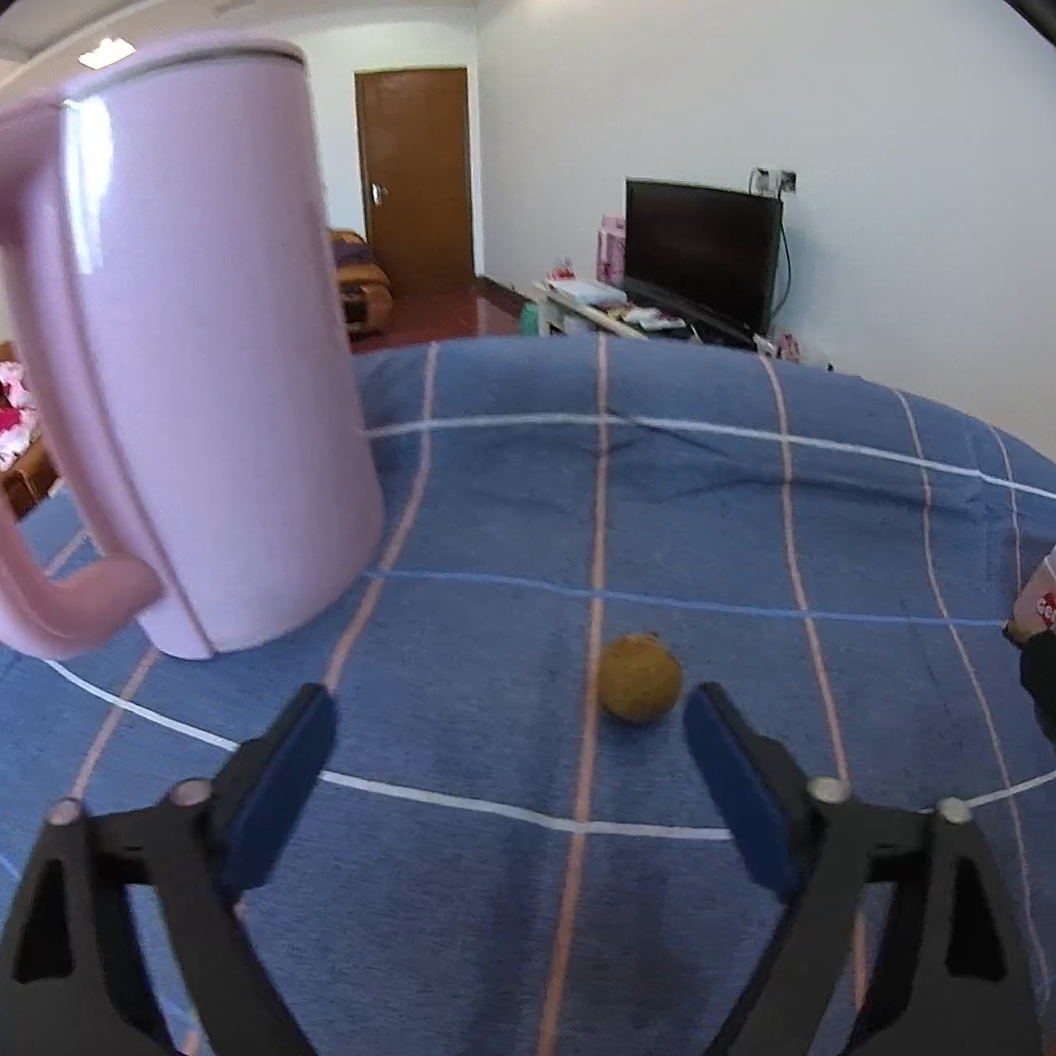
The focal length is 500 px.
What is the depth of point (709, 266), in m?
1.328
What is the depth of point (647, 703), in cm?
13.9
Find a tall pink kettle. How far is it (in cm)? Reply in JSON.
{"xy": [150, 203], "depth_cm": 7.8}
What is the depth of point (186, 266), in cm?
9.6
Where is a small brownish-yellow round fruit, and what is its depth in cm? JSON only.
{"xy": [638, 680], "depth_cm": 13.9}
